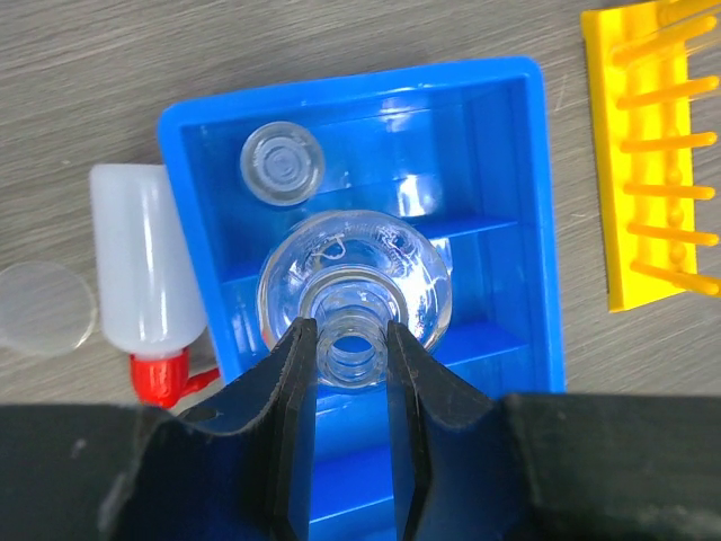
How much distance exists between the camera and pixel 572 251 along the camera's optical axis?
0.358 metres

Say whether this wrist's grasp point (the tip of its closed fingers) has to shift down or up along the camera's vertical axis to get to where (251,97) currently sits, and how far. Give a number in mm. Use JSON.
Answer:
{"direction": "up", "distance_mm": 101}

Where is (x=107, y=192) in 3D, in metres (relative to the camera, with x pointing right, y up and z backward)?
(-0.134, 0.043, -0.232)

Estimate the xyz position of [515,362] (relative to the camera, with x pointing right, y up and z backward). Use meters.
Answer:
(0.109, -0.063, -0.313)

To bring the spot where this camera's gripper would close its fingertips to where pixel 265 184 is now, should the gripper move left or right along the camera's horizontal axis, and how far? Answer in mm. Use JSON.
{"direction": "left", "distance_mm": 42}

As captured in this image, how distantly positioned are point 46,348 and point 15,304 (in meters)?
0.034

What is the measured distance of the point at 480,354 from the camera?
0.952 ft

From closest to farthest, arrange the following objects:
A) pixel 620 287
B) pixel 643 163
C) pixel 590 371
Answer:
pixel 643 163, pixel 620 287, pixel 590 371

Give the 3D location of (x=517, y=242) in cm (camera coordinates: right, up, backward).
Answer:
(9.7, 1.9, -27.6)

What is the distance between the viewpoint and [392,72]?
0.219 m

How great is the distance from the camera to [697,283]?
30.5 centimetres

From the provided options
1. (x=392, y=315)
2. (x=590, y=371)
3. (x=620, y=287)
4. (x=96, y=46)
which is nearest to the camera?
(x=392, y=315)

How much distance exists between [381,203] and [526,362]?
0.147 m

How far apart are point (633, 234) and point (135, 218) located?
1.171 feet

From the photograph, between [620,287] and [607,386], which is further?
[607,386]

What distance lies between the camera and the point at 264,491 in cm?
6.1

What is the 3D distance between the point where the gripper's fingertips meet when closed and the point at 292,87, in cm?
12.7

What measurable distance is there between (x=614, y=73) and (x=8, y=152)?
16.04 inches

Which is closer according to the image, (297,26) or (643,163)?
(297,26)

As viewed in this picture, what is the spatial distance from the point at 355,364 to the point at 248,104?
0.451 feet

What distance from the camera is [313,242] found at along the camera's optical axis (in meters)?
0.161

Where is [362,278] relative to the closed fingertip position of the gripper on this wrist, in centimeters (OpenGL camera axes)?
(0.4, 1.6, -0.5)

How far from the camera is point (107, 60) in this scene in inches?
10.38

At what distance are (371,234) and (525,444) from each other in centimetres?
13.2

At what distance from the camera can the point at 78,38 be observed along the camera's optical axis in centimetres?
25.8

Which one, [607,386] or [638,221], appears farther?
[607,386]

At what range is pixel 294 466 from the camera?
0.081 meters
